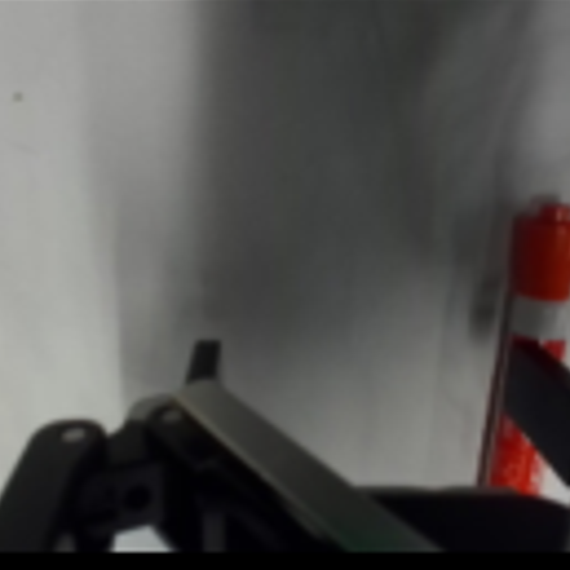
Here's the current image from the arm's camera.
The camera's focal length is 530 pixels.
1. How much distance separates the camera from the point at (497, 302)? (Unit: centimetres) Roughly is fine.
19 cm
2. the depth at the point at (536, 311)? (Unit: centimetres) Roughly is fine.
18 cm
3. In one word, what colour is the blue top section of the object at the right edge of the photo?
Red
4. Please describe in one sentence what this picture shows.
The picture shows a pale, shadowed surface with black gripper parts in the foreground and a red and white cylindrical object partly visible at the right edge.
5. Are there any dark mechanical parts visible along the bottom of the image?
Yes, there are.
